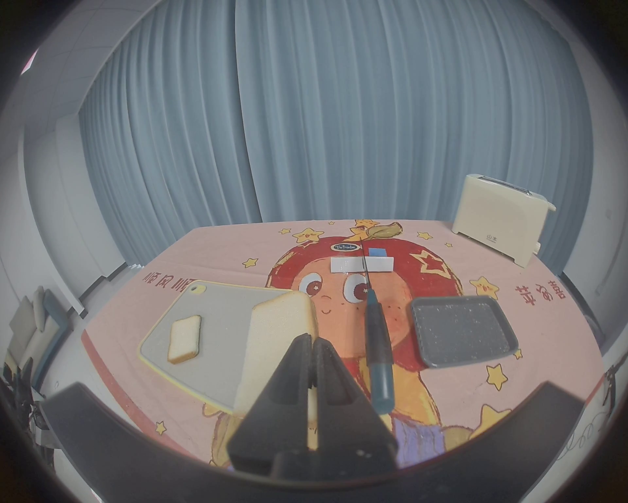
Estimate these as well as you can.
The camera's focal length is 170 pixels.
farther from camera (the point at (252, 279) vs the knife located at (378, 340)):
the point at (252, 279)
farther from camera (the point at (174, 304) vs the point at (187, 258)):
the point at (187, 258)
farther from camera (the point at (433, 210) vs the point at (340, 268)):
the point at (433, 210)
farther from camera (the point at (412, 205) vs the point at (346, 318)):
the point at (412, 205)
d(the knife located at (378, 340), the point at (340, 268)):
17.6 centimeters
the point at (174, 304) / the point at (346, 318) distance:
32.8 centimeters
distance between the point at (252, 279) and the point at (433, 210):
106.4 centimeters
